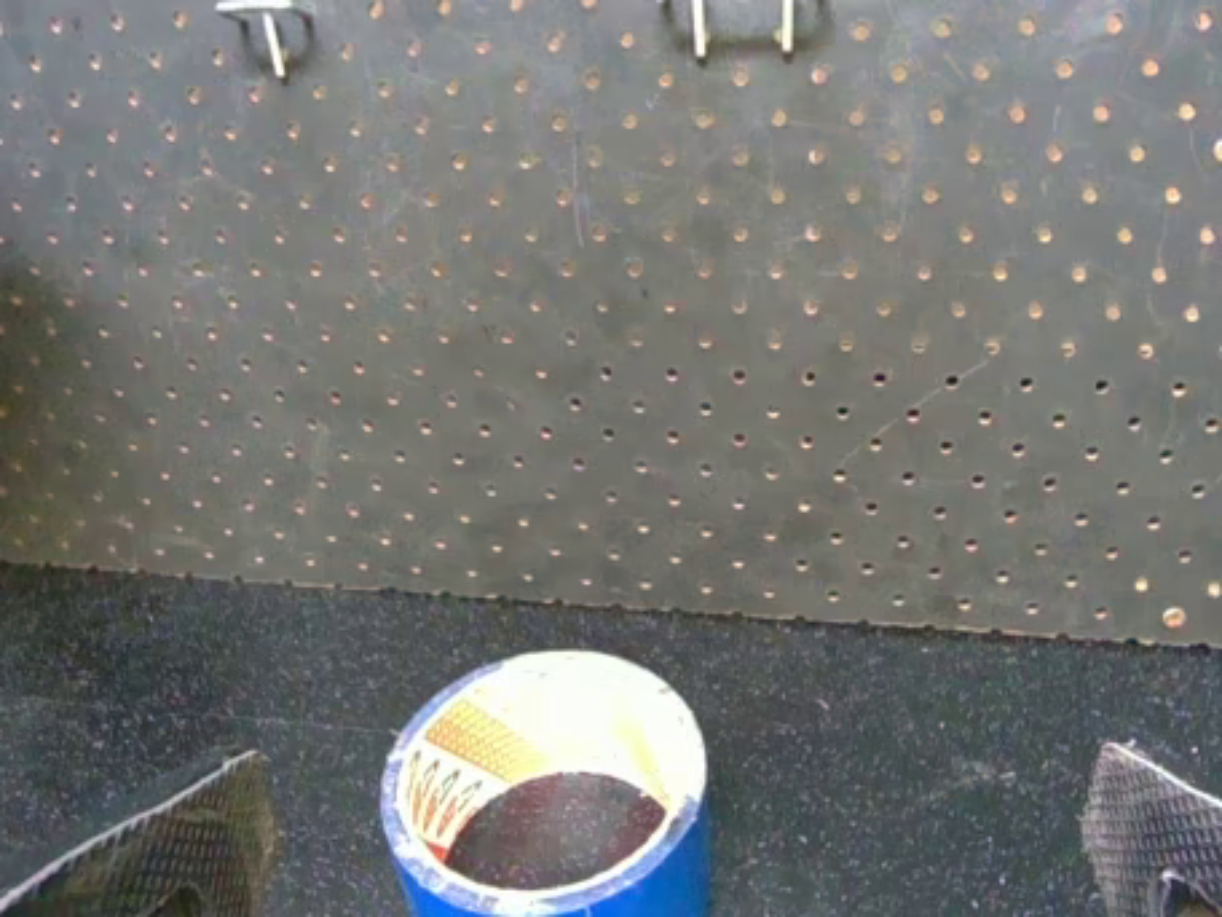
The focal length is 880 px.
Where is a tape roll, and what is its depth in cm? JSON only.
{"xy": [564, 714], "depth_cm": 27.9}
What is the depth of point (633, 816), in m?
0.280
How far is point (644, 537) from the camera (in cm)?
35.6
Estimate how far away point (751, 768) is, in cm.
29.4
